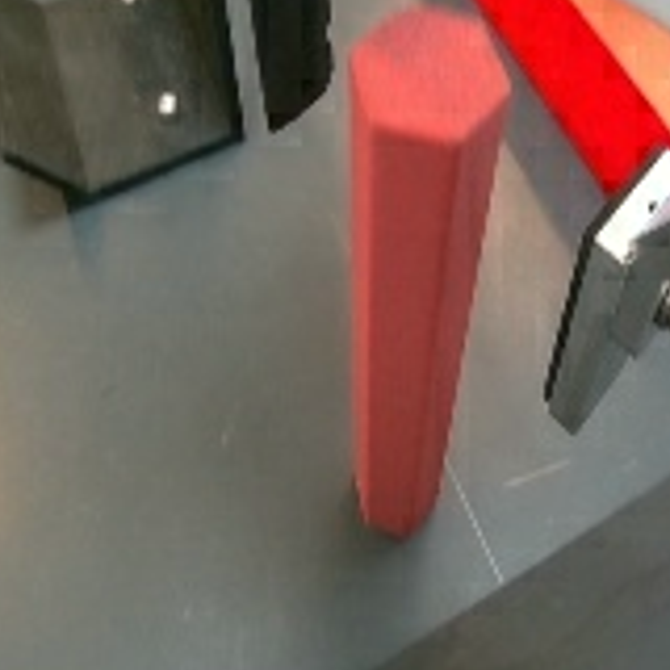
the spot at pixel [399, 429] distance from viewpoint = 19 cm
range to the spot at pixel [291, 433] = 27 cm
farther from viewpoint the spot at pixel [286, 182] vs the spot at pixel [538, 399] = The spot at pixel [286, 182]
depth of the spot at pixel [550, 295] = 29 cm
